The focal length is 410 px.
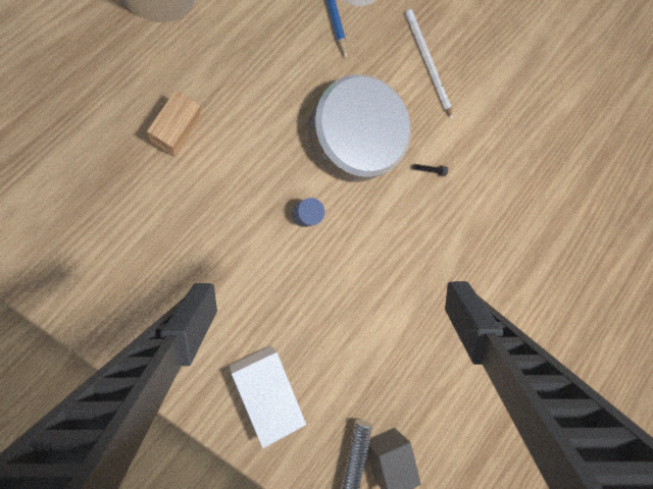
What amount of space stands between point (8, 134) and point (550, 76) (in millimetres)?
497

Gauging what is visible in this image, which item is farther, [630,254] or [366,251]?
[630,254]

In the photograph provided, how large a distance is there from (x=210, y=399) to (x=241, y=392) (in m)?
0.034

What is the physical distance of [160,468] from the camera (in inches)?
40.94

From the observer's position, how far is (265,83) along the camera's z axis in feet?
1.128

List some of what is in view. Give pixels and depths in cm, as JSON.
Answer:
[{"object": "block", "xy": [267, 395], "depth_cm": 31.4}, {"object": "can", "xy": [359, 128], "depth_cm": 33.1}, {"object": "cap", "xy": [308, 212], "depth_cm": 32.7}, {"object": "bolt", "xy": [357, 454], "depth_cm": 33.9}, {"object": "pencil", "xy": [429, 61], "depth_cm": 38.4}]

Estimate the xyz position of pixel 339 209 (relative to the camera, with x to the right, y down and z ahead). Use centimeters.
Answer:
(1.1, -3.1, 36.1)

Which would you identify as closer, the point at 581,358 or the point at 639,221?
the point at 581,358

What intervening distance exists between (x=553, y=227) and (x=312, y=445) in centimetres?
32.7

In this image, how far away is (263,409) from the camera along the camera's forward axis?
1.028 feet

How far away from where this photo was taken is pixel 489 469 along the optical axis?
40.1 centimetres

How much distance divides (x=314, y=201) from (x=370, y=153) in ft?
0.199

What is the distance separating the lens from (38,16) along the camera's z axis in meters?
0.296

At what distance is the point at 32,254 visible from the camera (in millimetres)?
291

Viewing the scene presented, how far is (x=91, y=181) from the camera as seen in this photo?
0.303 meters

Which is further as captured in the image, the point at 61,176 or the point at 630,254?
the point at 630,254

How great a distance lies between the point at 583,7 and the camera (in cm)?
45.1

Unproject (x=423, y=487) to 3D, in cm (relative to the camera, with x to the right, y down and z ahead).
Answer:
(9.1, 22.6, 38.0)
